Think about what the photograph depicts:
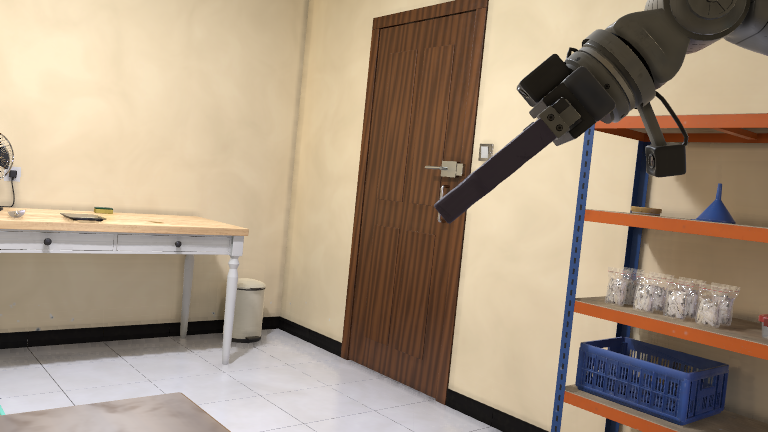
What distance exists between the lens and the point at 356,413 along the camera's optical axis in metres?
3.076

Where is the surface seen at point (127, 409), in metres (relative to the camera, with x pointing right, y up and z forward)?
(-0.194, -0.146, 0.491)

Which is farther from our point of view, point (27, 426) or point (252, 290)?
point (252, 290)

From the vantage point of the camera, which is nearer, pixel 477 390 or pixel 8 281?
pixel 477 390

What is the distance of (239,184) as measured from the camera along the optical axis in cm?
432.0

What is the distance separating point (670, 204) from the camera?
2.468 metres

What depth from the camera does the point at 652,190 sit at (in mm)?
2525

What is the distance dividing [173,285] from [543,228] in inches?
94.21

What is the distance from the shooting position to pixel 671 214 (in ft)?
8.080

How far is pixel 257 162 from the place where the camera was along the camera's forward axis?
4.388 m

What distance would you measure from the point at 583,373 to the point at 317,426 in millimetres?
1201

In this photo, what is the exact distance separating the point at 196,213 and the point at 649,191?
2.755 meters

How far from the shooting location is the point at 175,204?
13.317ft

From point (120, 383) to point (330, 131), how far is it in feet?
6.467

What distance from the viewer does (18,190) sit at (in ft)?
11.497

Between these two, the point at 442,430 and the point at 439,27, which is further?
the point at 439,27

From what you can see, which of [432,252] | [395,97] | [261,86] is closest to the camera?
[432,252]

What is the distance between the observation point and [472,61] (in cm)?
327.6

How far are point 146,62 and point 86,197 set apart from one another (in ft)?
2.845

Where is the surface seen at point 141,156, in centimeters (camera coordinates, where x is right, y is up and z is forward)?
(-145.2, 35.6, 389.8)

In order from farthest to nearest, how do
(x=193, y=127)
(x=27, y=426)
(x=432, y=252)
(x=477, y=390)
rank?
(x=193, y=127) > (x=432, y=252) > (x=477, y=390) > (x=27, y=426)

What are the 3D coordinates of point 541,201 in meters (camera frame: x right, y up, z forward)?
(0.708, 0.065, 2.927)

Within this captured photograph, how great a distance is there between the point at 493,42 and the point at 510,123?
43.0 centimetres
